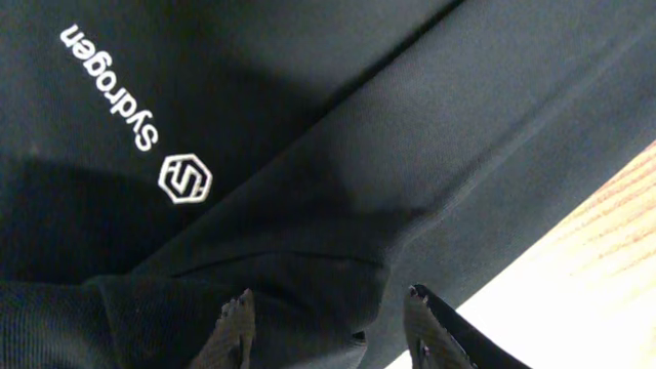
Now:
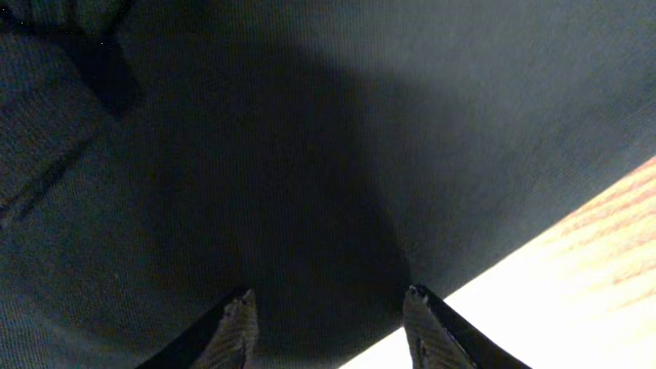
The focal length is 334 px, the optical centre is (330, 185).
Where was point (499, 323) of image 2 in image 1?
[551, 283]
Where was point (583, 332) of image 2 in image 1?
[616, 283]
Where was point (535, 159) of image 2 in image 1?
[561, 156]
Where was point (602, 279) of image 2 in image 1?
[624, 241]
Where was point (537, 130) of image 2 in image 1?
[559, 135]
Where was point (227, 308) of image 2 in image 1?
on the gripper
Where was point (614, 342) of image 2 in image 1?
[641, 289]
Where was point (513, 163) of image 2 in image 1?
[545, 161]
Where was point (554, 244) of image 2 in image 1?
[583, 218]
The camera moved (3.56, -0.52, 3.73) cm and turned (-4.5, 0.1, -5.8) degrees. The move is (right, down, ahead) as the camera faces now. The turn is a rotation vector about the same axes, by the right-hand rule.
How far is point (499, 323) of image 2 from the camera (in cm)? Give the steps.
In image 1: (551, 283)
Lens distortion: small
Corrected for the turn = (551, 283) rotated by (4.5, -0.1, 5.8) degrees = (536, 276)
Disparity in y = 276 - 323 = -47 px
Pixels from centre = 276 - 185 = 91 px
Depth = (focal length * move down - pixels from centre * move ahead) / disparity = (334 * (-0.52) - 91 * 3.73) / (-47) = (-173.68 - 339.43) / (-47) = -513.11 / (-47) = 10.9 cm
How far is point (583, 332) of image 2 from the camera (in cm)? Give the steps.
In image 1: (616, 283)
Lens distortion: small
Corrected for the turn = (616, 283) rotated by (4.5, -0.1, 5.8) degrees = (599, 282)
Disparity in y = 282 - 332 = -50 px
Pixels from centre = 282 - 185 = 97 px
Depth = (focal length * move down - pixels from centre * move ahead) / disparity = (334 * (-0.52) - 97 * 3.73) / (-50) = (-173.68 - 361.81) / (-50) = -535.49 / (-50) = 10.7 cm
